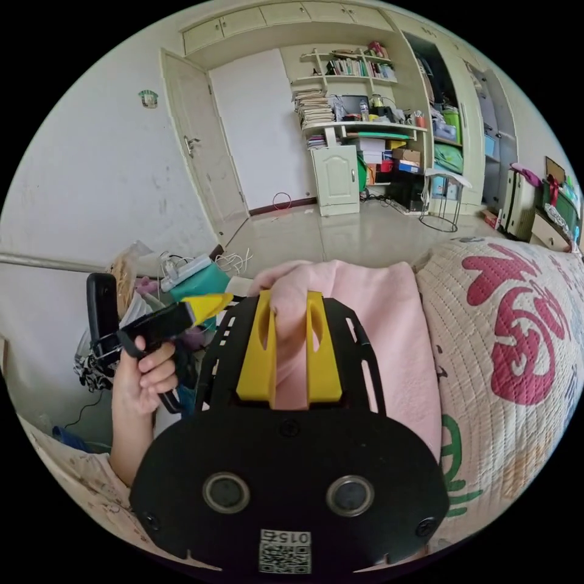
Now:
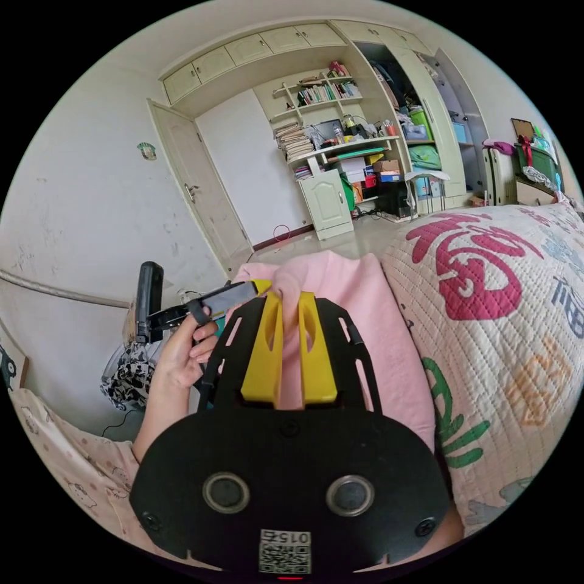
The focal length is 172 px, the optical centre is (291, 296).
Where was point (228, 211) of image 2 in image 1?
[228, 170]
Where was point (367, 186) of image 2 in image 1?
[382, 170]
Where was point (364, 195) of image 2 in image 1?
[377, 179]
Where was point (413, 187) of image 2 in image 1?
[430, 184]
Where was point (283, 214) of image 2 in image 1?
[286, 182]
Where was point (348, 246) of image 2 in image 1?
[351, 228]
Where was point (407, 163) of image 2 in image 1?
[430, 158]
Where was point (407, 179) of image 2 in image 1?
[427, 174]
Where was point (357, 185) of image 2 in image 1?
[372, 166]
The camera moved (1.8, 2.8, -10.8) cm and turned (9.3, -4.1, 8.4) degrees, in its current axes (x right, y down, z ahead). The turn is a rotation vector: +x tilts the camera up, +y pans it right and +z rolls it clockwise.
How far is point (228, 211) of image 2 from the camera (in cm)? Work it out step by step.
Match in image 1: (228, 170)
Lens distortion: too large to triangulate
Estimated depth ≈ 230.4 cm
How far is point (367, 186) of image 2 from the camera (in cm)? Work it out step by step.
Match in image 1: (382, 170)
Lens distortion: too large to triangulate
Estimated depth ≈ 188.8 cm
